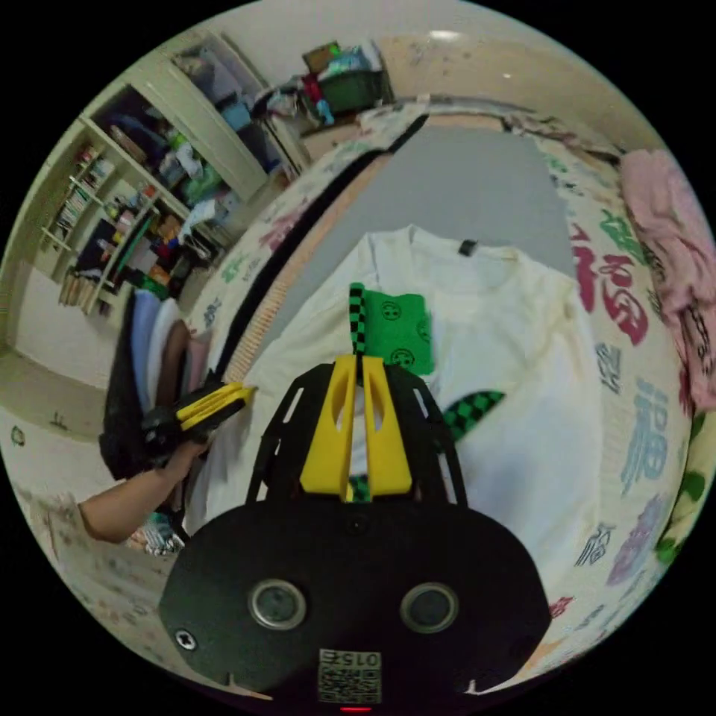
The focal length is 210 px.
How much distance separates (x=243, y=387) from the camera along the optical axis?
416mm

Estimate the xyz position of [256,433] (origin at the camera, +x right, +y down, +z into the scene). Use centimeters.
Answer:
(-20.6, 13.7, 38.2)

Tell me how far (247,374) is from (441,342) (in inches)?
16.18

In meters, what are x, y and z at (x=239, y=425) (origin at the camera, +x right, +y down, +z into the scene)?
(-0.262, 0.132, 0.411)

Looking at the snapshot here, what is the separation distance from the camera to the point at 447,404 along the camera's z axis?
0.27 meters

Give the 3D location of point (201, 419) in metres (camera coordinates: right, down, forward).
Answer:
(-0.301, 0.102, 0.328)

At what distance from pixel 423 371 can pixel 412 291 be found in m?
0.15

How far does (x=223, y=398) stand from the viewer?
0.37 m

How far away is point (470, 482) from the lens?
0.747ft

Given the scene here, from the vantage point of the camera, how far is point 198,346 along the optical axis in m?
0.59

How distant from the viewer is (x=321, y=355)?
36.9 centimetres

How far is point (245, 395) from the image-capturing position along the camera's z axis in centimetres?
40.2

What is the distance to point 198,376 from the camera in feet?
1.83

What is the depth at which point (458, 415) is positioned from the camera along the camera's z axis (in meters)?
0.26
